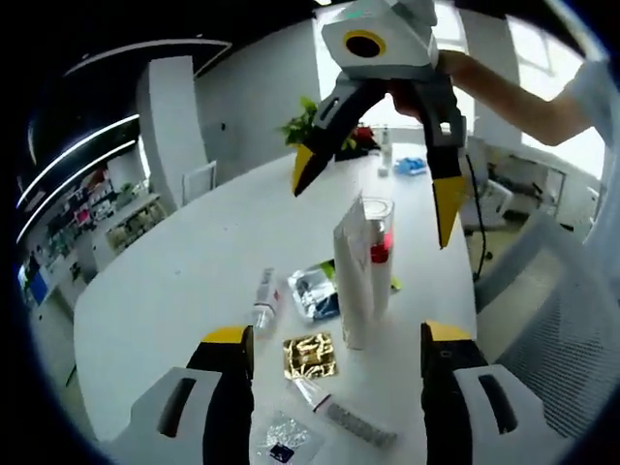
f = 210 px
the spot at [264, 147] rearward offset from the spot at [339, 82]: 90 inches
depth at the spot at [275, 207]: 25 inches
more distant of the spot at [241, 86] / the spot at [235, 174]: the spot at [235, 174]
farther object (the spot at [309, 383] | the spot at [451, 101]): the spot at [309, 383]
point-to-point distance the spot at [451, 101]–the spot at [235, 174]: 127 inches
the spot at [264, 147] ↔ the spot at [309, 383] distance: 109 inches
the spot at [339, 82] / the spot at [275, 207] distance: 20 inches
